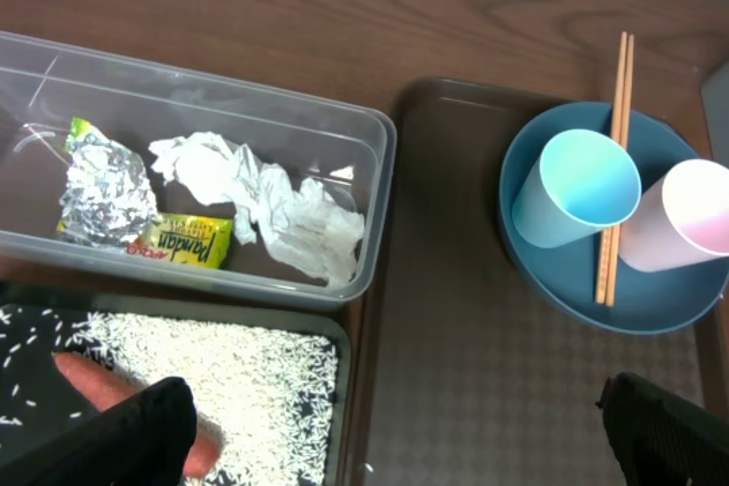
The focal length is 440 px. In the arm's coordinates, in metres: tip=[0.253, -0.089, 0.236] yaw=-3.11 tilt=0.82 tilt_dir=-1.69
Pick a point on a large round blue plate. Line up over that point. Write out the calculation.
Large round blue plate: pixel (664, 299)
Spot straight below the gripper: (341, 402)
Gap right in the picture: about 0.261 m
Gap up in the picture: about 0.082 m
Picture right, in the arm's axes = (cos(yaw), sin(yaw)) = (cos(-3.11), sin(-3.11)) = (-1.000, -0.032)
Picture up, in the arm's axes = (-sin(yaw), cos(yaw)) = (0.032, -1.000)
Move = gap right * picture right + gap up * picture up = 0.261 * (-1.000, -0.032) + 0.082 * (0.032, -1.000) = (-0.258, -0.090) m
Target = tip + move = (0.253, -0.089) + (-0.258, -0.090) = (-0.005, -0.179) m
Length of the move = sqrt((-0.258)^2 + (-0.090)^2) = 0.273 m
Lined up before the move (within 0.02 m)? 0.273 >= 0.02, so no
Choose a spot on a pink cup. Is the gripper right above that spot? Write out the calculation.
Pink cup: pixel (694, 223)
Spot straight below the gripper: (341, 402)
Gap right in the picture: about 0.280 m
Gap up in the picture: about 0.140 m
Picture right, in the arm's axes = (cos(yaw), sin(yaw)) = (cos(-3.11), sin(-3.11)) = (-1.000, -0.032)
Picture up, in the arm's axes = (-sin(yaw), cos(yaw)) = (0.032, -1.000)
Move = gap right * picture right + gap up * picture up = 0.280 * (-1.000, -0.032) + 0.140 * (0.032, -1.000) = (-0.276, -0.149) m
Target = tip + move = (0.253, -0.089) + (-0.276, -0.149) = (-0.023, -0.238) m
Length of the move = sqrt((-0.276)^2 + (-0.149)^2) = 0.314 m
Lined up (within 0.02 m)? 0.314 >= 0.02, so no
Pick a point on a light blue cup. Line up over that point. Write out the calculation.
Light blue cup: pixel (579, 193)
Spot straight below the gripper: (341, 402)
Gap right in the picture: about 0.185 m
Gap up in the picture: about 0.163 m
Picture right, in the arm's axes = (cos(yaw), sin(yaw)) = (cos(-3.11), sin(-3.11)) = (-1.000, -0.032)
Picture up, in the arm's axes = (-sin(yaw), cos(yaw)) = (0.032, -1.000)
Move = gap right * picture right + gap up * picture up = 0.185 * (-1.000, -0.032) + 0.163 * (0.032, -1.000) = (-0.180, -0.169) m
Target = tip + move = (0.253, -0.089) + (-0.180, -0.169) = (0.073, -0.258) m
Length of the move = sqrt((-0.180)^2 + (-0.169)^2) = 0.247 m
Lined up before the move (within 0.02 m)? 0.247 >= 0.02, so no
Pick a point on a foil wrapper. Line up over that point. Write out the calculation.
Foil wrapper: pixel (110, 197)
Spot straight below the gripper: (341, 402)
Gap right in the picture: about -0.181 m
Gap up in the picture: about 0.142 m
Picture right, in the arm's axes = (cos(yaw), sin(yaw)) = (cos(-3.11), sin(-3.11)) = (-1.000, -0.032)
Picture up, in the arm's axes = (-sin(yaw), cos(yaw)) = (0.032, -1.000)
Move = gap right * picture right + gap up * picture up = -0.181 * (-1.000, -0.032) + 0.142 * (0.032, -1.000) = (0.186, -0.136) m
Target = tip + move = (0.253, -0.089) + (0.186, -0.136) = (0.439, -0.225) m
Length of the move = sqrt(0.186^2 + (-0.136)^2) = 0.230 m
Lined up before the move (within 0.02 m)? 0.230 >= 0.02, so no
